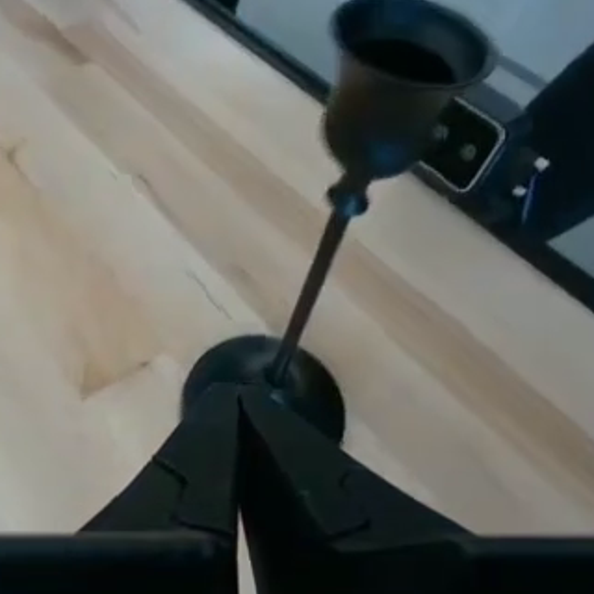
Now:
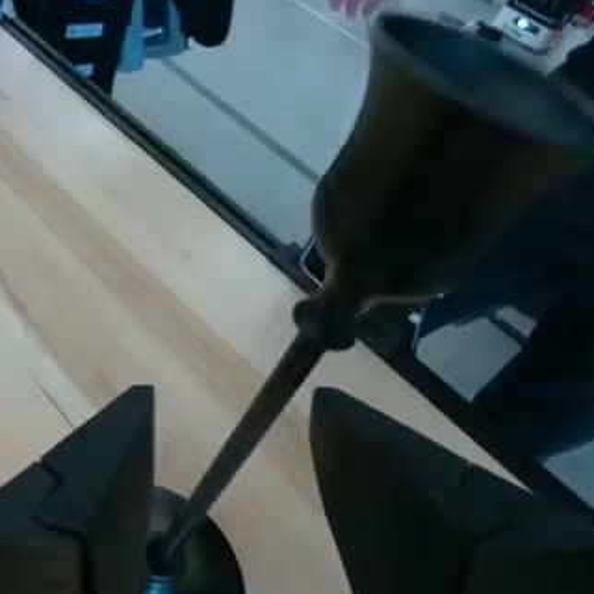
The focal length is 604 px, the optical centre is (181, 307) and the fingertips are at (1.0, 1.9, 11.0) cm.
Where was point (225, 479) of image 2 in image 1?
[306, 313]
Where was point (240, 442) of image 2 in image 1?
[310, 286]
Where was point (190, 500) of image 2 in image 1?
[285, 334]
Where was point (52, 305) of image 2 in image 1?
[190, 206]
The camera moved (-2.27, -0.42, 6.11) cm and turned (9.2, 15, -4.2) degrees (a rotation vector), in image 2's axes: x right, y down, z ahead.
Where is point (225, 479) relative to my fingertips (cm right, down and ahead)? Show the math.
In image 1: (306, 313)
Lens distortion: small
Corrected for the turn = (306, 313) rotated by (-9.2, -15, 4.2) degrees = (142, 414)
Disparity in x = 142 - 225 = -83 px
Pixels from centre = 142 - 181 = -39 px
Depth = (focal length * move right - pixels from centre * move ahead) / disparity = (604 * (-2.27) - (-39) * 6.11) / (-83) = (-1371.08 - (-238.29)) / (-83) = -1132.79 / (-83) = 13.6 cm
Right of the camera = (x - centre x) * depth / focal length = (225 - 181) * 13.6 / 604 = 1.0 cm
Down from the camera = (y - centre y) * depth / focal length = (479 - 307) * 13.6 / 604 = 3.9 cm
Offset = (right, down, depth) - fingertips = (1.0, 3.9, 13.6) - (1.0, 1.9, 11.0) = (0.0, 2.0, 2.6) cm
Would the fingertips close on that exact spot? no
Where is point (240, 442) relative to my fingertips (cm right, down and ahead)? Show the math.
In image 1: (310, 286)
Lens distortion: small
Corrected for the turn = (310, 286) rotated by (-9.2, -15, 4.2) degrees = (148, 387)
Disparity in x = 148 - 240 = -92 px
Pixels from centre = 148 - 181 = -33 px
Depth = (focal length * move right - pixels from centre * move ahead) / disparity = (604 * (-2.27) - (-33) * 6.11) / (-92) = (-1371.08 - (-201.63)) / (-92) = -1169.45 / (-92) = 12.7 cm
Right of the camera = (x - centre x) * depth / focal length = (240 - 181) * 12.7 / 604 = 1.2 cm
Down from the camera = (y - centre y) * depth / focal length = (442 - 307) * 12.7 / 604 = 2.8 cm
Offset = (right, down, depth) - fingertips = (1.2, 2.8, 12.7) - (1.0, 1.9, 11.0) = (0.2, 0.9, 1.7) cm
Would the fingertips close on that exact spot? maybe
